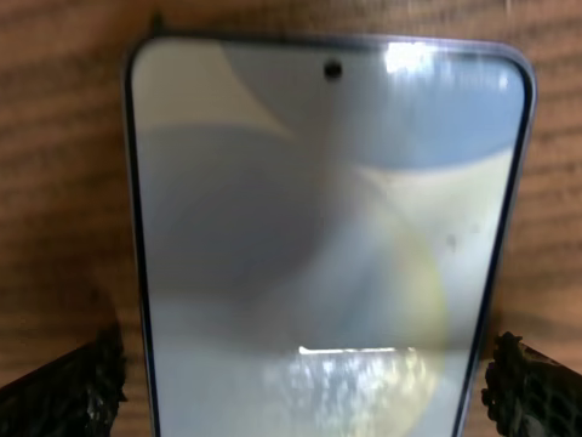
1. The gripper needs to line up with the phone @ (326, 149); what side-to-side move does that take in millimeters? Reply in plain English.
Estimate: 4 millimetres right.
